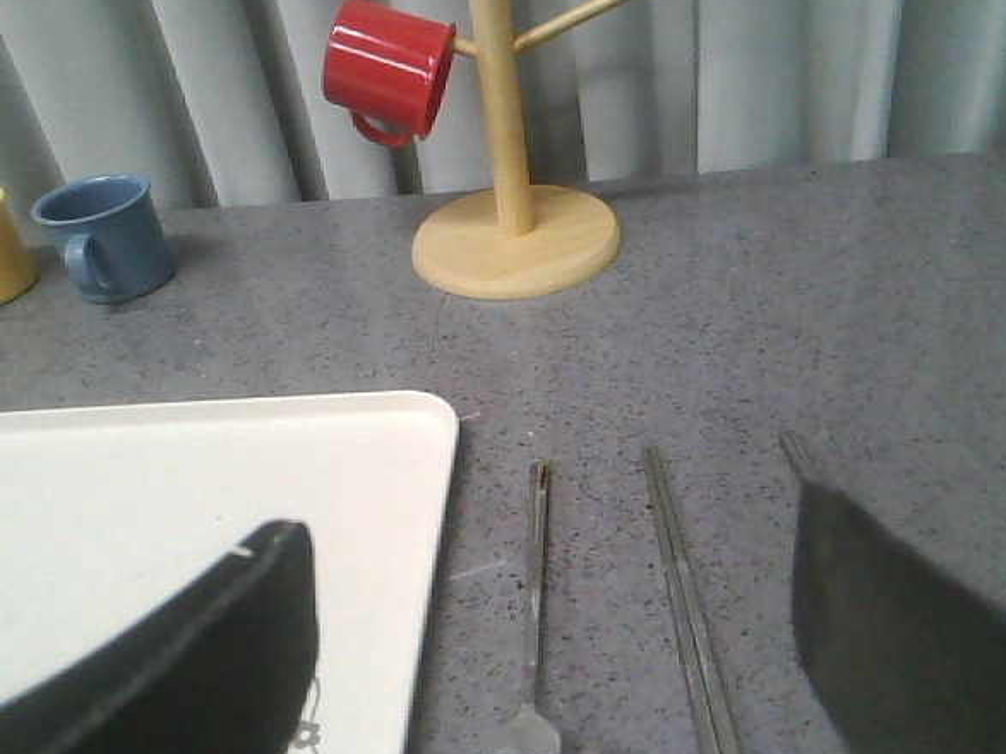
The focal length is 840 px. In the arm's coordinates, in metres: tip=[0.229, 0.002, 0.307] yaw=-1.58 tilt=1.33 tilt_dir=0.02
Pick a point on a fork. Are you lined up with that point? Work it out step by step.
Fork: pixel (532, 739)
Where the gripper would land, going straight down: below the picture
Offset right in the picture ≈ -0.034 m
Offset up in the picture ≈ 0.095 m
Picture right, in the arm's axes = (cos(yaw), sin(yaw)) = (cos(-1.58), sin(-1.58)) = (-0.009, -1.000)
Picture up, in the arm's axes = (-sin(yaw), cos(yaw)) = (1.000, -0.009)
Move = offset right × picture right + offset up × picture up = -0.034 × (-0.009, -1.000) + 0.095 × (1.000, -0.009) = (0.095, 0.033) m
Goal = tip + move = (0.229, 0.002) + (0.095, 0.033) = (0.324, 0.035) m
Distance to move = √(0.095² + 0.033²) = 0.101 m
Lined up (within 0.02 m)? 0.101 ≥ 0.02, so no
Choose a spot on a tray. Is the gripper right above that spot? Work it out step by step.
Tray: pixel (127, 499)
Where the gripper would land, going straight down: below the picture
Offset right in the picture ≈ -0.236 m
Offset up in the picture ≈ 0.227 m
Picture right, in the arm's axes = (cos(yaw), sin(yaw)) = (cos(-1.58), sin(-1.58)) = (-0.009, -1.000)
Picture up, in the arm's axes = (-sin(yaw), cos(yaw)) = (1.000, -0.009)
Move = offset right × picture right + offset up × picture up = -0.236 × (-0.009, -1.000) + 0.227 × (1.000, -0.009) = (0.229, 0.234) m
Goal = tip + move = (0.229, 0.002) + (0.229, 0.234) = (0.458, 0.236) m
Distance to move = √(0.229² + 0.234²) = 0.327 m
Lined up (within 0.02 m)? 0.327 ≥ 0.02, so no
